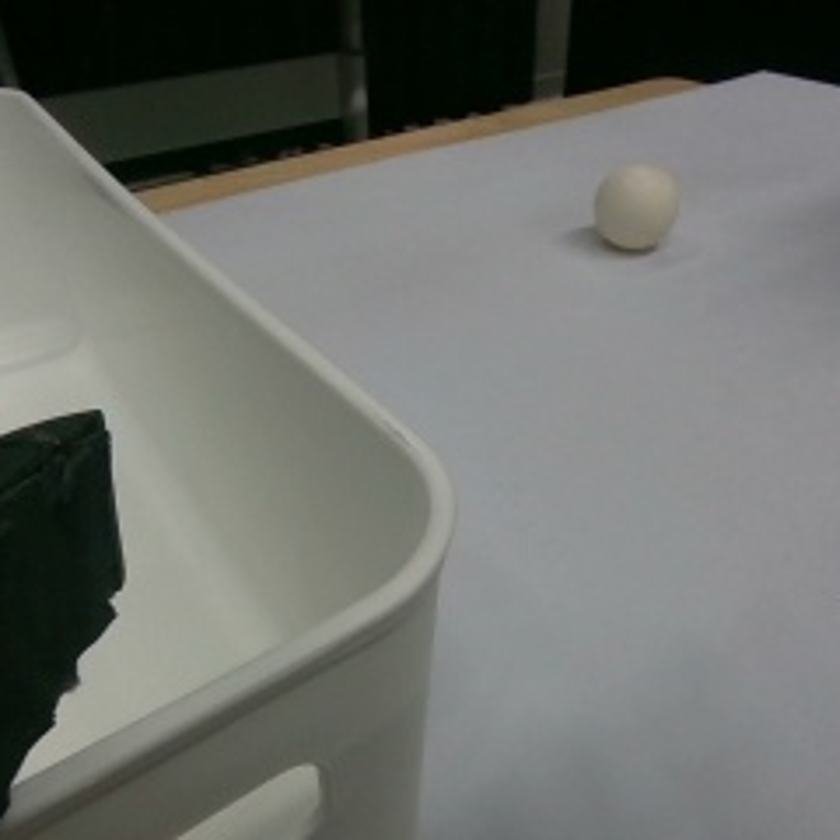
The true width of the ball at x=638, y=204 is 3.7 centimeters.
